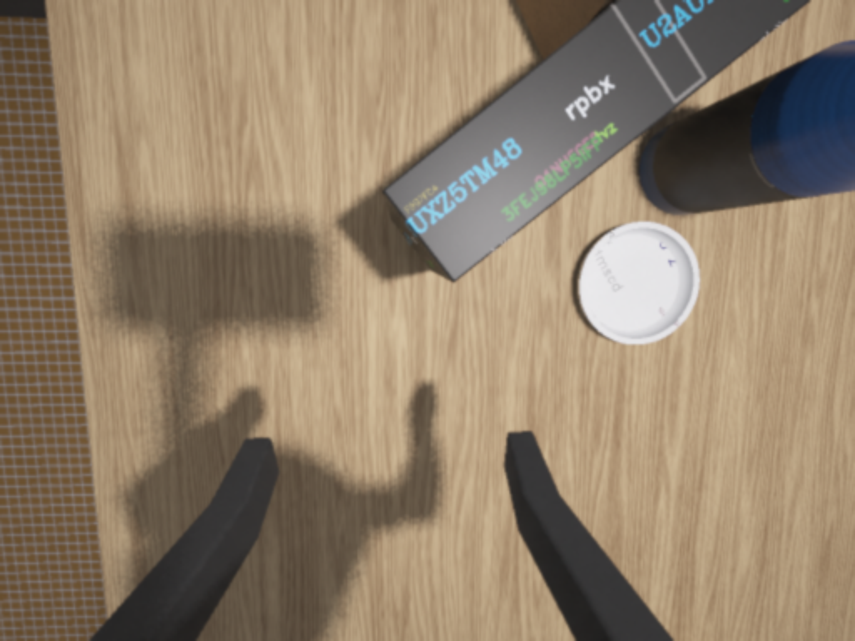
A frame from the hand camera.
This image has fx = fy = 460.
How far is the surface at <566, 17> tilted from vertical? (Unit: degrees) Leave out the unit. 0
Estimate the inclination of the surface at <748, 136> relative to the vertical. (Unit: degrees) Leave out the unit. 1
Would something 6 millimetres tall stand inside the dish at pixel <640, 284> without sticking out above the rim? Yep
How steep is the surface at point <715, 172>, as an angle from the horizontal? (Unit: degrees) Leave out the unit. 90
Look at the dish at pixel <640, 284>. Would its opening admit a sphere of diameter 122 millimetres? Nope
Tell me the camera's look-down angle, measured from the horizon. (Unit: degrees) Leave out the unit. 81
